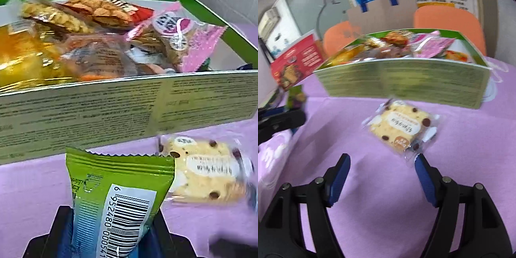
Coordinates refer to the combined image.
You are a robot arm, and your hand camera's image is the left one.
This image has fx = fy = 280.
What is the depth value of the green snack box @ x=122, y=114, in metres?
0.207m
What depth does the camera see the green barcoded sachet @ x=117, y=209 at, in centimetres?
9.9cm
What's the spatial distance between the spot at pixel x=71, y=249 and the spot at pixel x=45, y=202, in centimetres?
8.9cm
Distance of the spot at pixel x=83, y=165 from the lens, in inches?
4.2in
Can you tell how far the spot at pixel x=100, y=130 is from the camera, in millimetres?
211mm
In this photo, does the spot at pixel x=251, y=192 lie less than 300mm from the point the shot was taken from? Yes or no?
yes
